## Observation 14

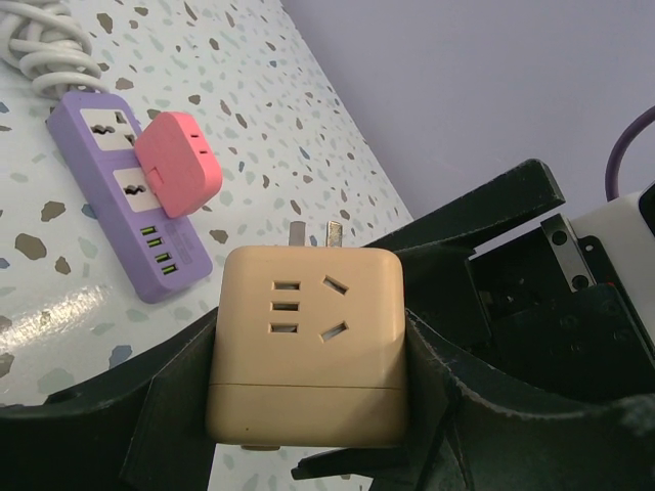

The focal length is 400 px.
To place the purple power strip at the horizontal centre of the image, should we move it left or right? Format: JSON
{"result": "right"}
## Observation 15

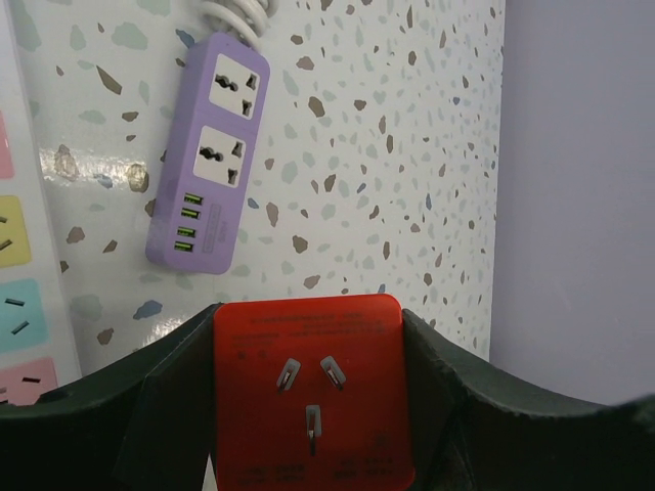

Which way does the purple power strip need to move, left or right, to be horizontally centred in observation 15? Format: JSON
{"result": "right"}
